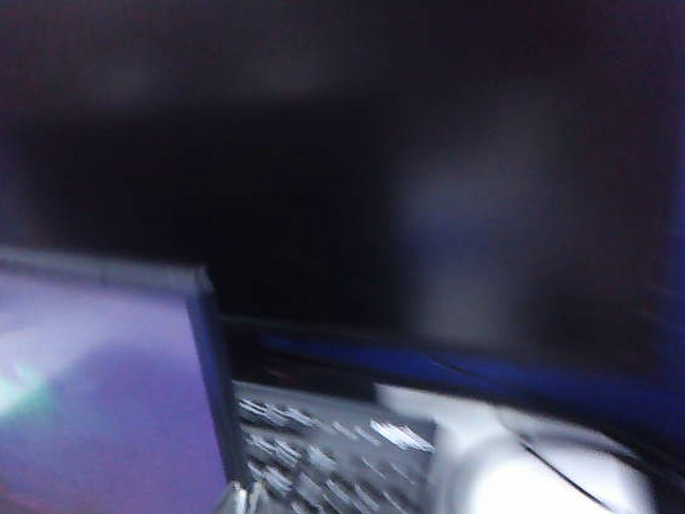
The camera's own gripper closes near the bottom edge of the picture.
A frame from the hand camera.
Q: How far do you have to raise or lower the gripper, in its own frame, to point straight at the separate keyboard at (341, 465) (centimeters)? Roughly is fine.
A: Down by 23 cm.
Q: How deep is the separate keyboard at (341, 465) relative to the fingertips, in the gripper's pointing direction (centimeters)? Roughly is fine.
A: 19 cm.
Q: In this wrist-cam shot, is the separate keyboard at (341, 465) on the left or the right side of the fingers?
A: Right.
